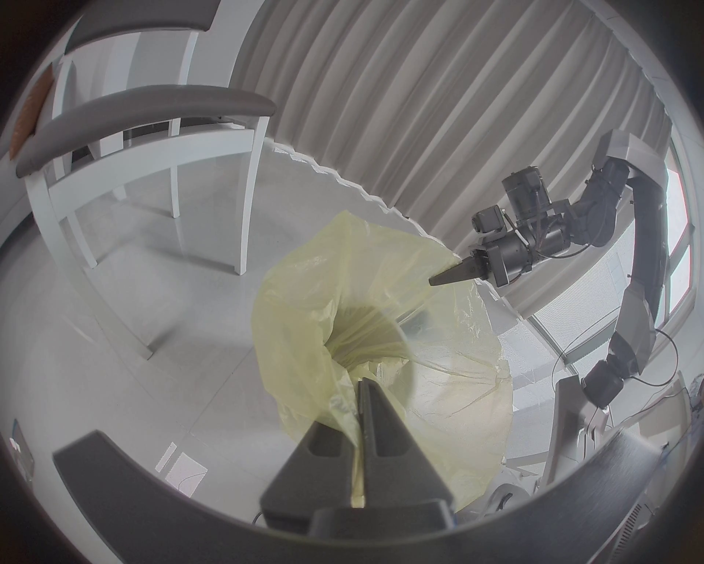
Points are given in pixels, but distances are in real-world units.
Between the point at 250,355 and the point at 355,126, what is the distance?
145.7cm

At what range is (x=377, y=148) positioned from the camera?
3.770 feet

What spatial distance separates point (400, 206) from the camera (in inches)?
53.05

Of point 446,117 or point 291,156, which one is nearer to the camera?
point 446,117

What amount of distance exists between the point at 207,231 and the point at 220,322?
0.35 meters

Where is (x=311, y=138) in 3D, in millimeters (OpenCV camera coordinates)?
(-318, -1109, 1223)

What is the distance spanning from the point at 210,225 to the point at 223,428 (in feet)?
2.04

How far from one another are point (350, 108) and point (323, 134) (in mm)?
284

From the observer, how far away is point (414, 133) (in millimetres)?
984

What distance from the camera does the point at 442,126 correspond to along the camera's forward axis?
34.26 inches

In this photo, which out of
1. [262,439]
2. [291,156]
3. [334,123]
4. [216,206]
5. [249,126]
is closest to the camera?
[249,126]

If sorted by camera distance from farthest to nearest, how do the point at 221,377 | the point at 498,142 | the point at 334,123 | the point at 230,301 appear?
the point at 334,123 → the point at 498,142 → the point at 230,301 → the point at 221,377

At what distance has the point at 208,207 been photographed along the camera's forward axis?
23.71 inches

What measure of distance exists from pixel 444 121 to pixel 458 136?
0.447 ft

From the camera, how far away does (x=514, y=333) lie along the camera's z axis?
1.22m

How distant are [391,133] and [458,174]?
523mm

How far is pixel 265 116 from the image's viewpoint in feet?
0.79

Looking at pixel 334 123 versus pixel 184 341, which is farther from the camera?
pixel 334 123

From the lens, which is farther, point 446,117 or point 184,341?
point 446,117

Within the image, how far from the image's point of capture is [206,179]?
0.70 m

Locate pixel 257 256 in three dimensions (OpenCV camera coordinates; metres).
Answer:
(-0.309, -0.085, 0.578)

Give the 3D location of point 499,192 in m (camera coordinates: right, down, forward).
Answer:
(0.960, -0.591, 0.974)

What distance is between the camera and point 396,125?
998 millimetres
